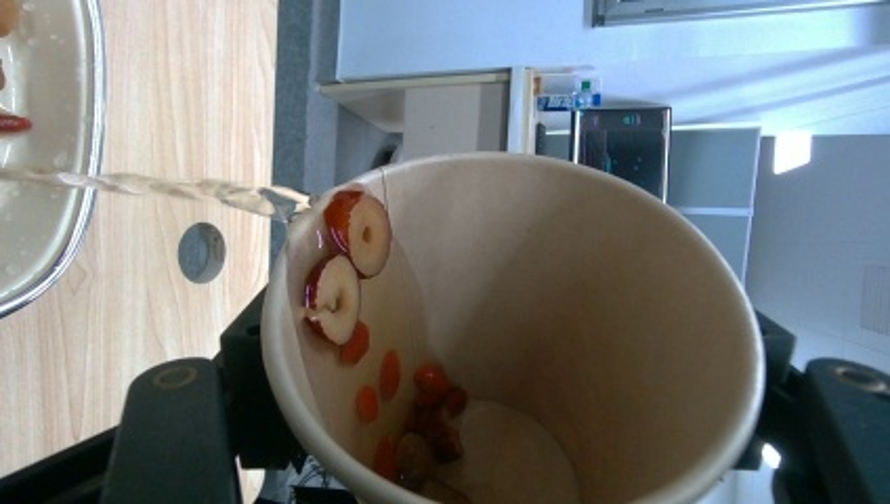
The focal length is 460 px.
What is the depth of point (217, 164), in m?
0.38
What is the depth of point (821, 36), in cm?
118.3
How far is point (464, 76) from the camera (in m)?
1.45
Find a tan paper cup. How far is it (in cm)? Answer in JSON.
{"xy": [555, 288], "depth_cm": 11.6}
